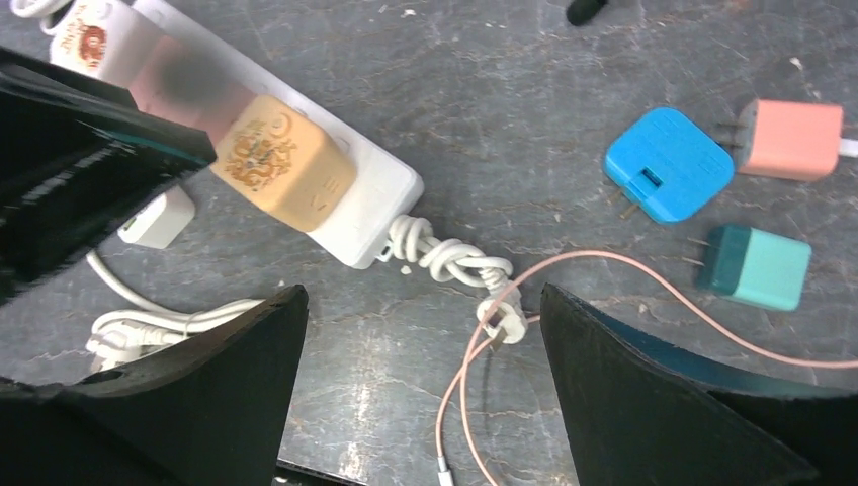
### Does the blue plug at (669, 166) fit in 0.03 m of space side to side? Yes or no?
No

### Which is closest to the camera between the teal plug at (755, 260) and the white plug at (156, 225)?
The teal plug

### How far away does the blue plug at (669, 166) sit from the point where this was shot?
0.269 m

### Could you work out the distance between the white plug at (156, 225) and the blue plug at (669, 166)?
0.369 m

